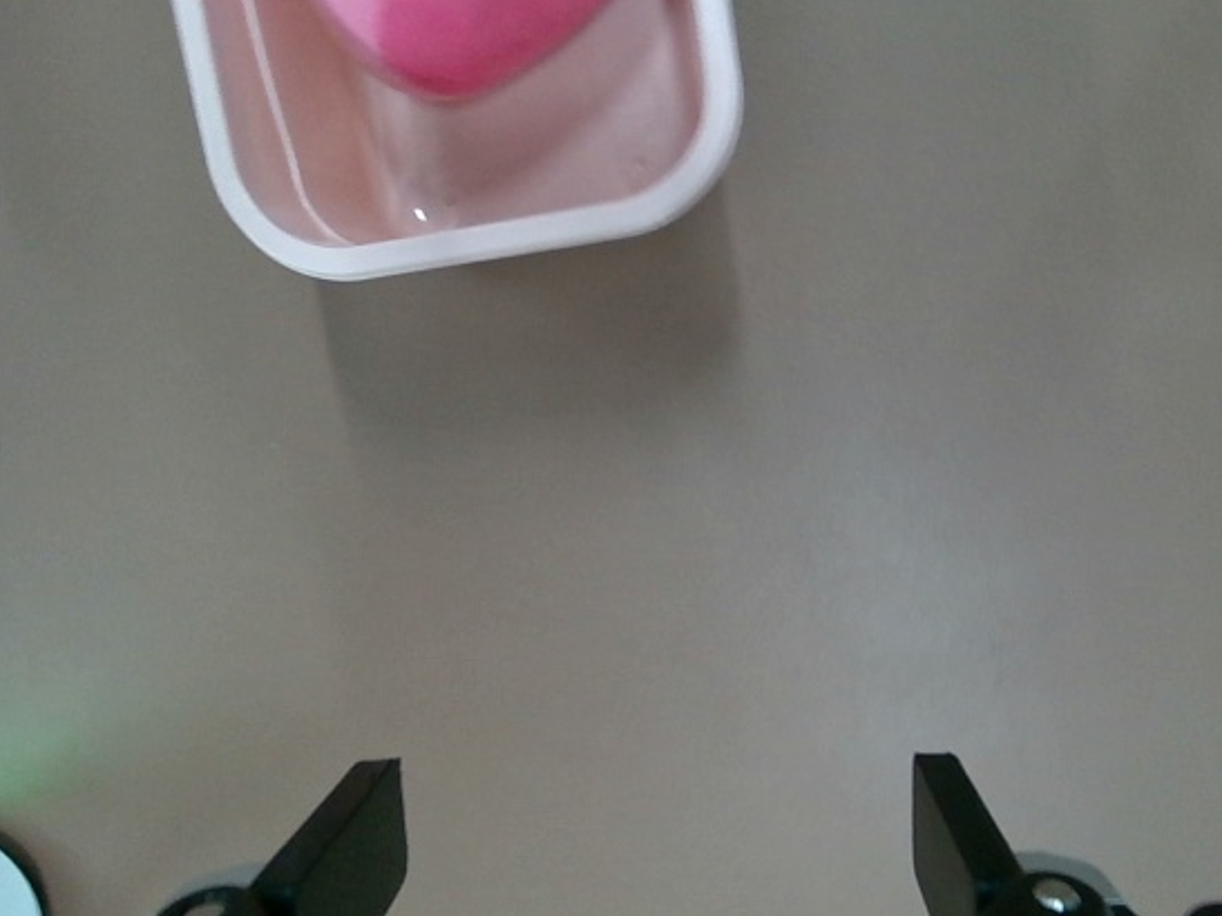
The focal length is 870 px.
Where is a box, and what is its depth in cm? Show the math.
Location: (443, 244)
Endpoints: (193, 99), (742, 99)
Size in the image = 742 - 193 = 549 px
True size: about 24.0 cm
Distance from the camera = focal length * true size / size in the image = 870 * 24.0 / 549 = 38.0 cm
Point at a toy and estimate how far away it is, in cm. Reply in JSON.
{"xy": [465, 10], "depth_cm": 38.8}
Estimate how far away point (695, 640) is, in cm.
53.5
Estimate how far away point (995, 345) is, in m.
0.509
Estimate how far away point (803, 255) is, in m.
0.510
